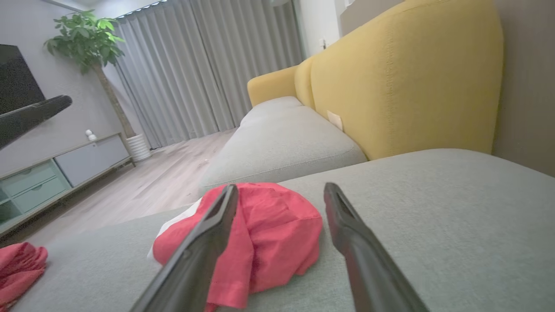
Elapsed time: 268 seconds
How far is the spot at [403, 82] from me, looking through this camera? 49.4 cm
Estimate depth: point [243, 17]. 323.2 cm
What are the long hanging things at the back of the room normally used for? They are curtains, normally used to cover a window and block light or give privacy.
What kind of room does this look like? It looks like a living room.
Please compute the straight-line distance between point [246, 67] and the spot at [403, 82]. 347.1 cm
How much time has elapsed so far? 268 seconds have elapsed.
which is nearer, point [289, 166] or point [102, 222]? point [289, 166]
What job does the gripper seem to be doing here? Picking up or tidying cloth
